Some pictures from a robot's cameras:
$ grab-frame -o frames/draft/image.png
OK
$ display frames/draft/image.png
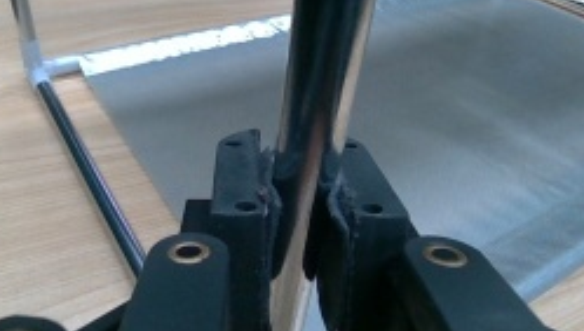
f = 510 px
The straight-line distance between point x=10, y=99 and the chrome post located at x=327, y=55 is 27cm.
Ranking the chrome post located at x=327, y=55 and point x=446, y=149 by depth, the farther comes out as point x=446, y=149.
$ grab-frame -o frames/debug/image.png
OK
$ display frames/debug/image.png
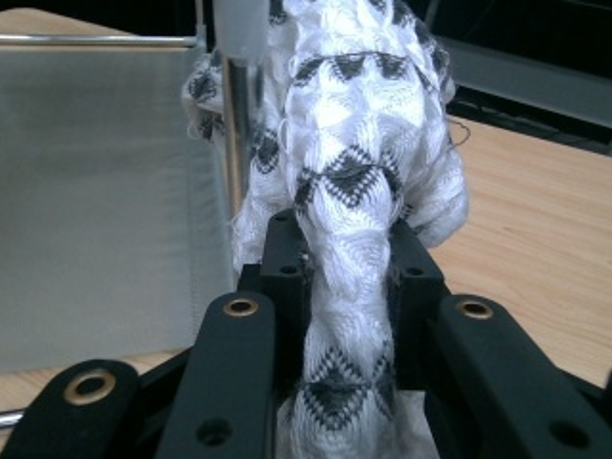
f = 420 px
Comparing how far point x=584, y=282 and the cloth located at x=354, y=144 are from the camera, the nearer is the cloth located at x=354, y=144.
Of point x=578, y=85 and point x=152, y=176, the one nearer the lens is point x=152, y=176.
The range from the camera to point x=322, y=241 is 8cm.
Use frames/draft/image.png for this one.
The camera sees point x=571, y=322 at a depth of 22cm.
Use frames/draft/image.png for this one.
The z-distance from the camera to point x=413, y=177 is 28cm.
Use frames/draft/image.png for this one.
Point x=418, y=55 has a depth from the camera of 40cm.
